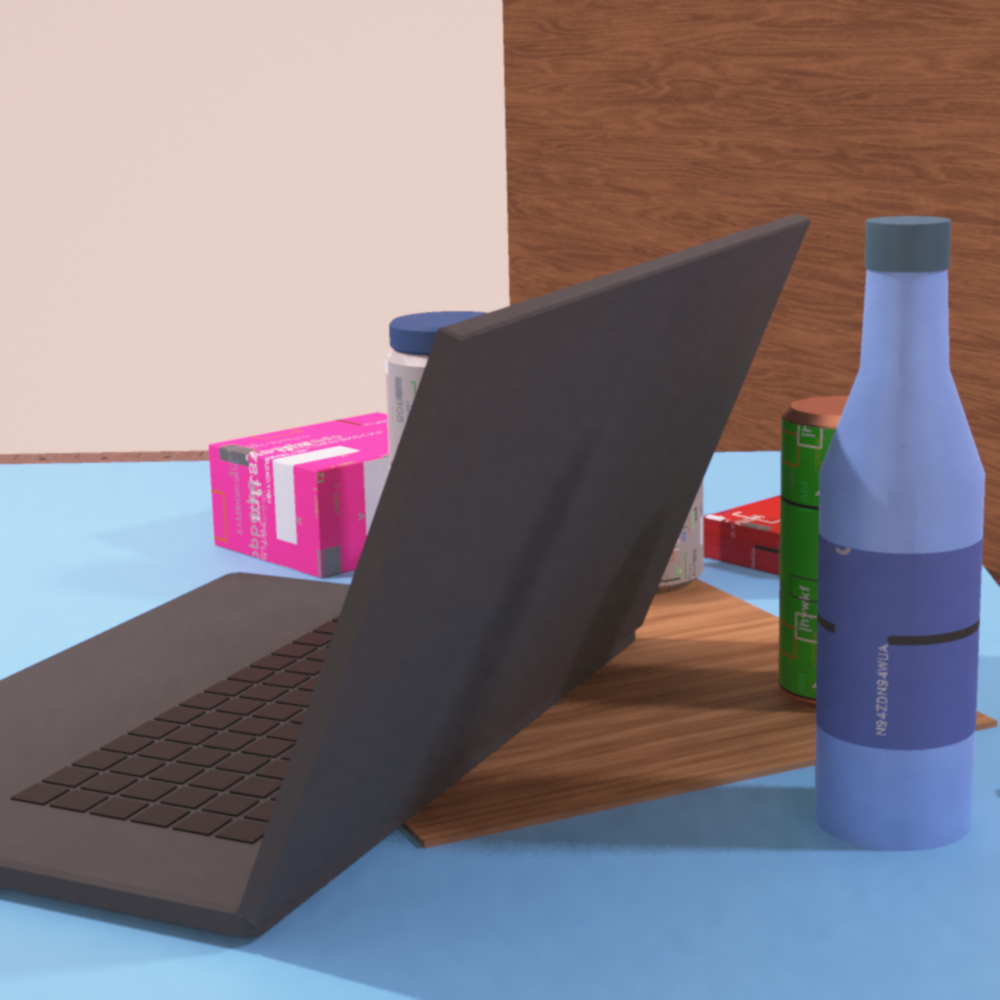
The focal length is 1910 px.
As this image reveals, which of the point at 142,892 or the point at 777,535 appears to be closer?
the point at 142,892

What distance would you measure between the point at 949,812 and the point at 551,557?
17.9 cm

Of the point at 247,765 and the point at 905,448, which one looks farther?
the point at 247,765

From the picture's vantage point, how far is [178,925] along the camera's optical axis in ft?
2.166

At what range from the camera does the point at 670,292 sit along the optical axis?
726 mm

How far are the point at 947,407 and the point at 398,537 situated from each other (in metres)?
0.219

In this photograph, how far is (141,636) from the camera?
0.943 meters

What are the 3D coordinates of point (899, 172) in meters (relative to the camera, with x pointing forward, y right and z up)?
(4.238, 0.887, 0.727)

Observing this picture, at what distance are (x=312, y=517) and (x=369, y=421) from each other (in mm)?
137

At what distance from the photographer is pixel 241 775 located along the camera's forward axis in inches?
29.88

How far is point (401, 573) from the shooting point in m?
0.608

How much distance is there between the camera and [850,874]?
69.3cm

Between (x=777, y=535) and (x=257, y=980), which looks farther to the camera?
(x=777, y=535)

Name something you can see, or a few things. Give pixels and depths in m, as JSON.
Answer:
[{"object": "laptop", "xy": [432, 623], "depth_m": 0.659}]

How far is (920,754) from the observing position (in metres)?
0.703

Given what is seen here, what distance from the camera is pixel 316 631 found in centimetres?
94.1

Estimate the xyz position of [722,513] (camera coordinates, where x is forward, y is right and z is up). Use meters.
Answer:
(1.108, 0.129, -0.008)

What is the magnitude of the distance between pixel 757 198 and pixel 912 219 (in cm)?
412.0
